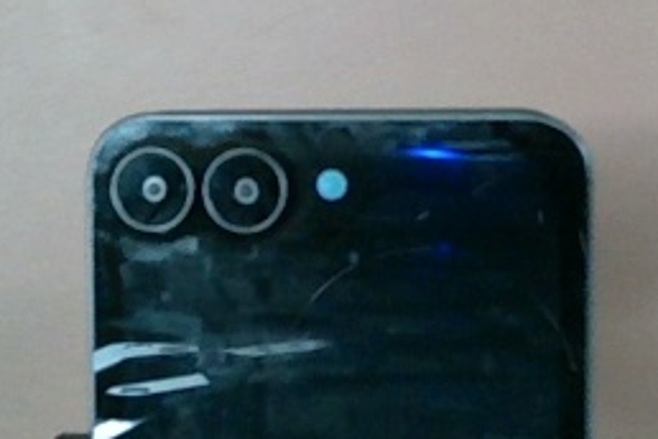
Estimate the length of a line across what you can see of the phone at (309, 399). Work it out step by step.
Actual span ≈ 7.9 cm
Opposite edges: (94, 401), (587, 397)
Span in the image = √((587 − 94)² + (401 − 397)²) = 493 px
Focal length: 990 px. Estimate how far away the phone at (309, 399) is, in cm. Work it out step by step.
Depth = focal length × actual span / span in the image = 990 × 7.9 / 493 = 15.9 cm
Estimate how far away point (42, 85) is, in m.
0.296
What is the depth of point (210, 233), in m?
0.161
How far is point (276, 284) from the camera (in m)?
0.161
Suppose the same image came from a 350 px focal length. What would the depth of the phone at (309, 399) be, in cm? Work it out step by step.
Depth = focal length × actual span / span in the image = 350 × 7.9 / 493 = 5.6 cm
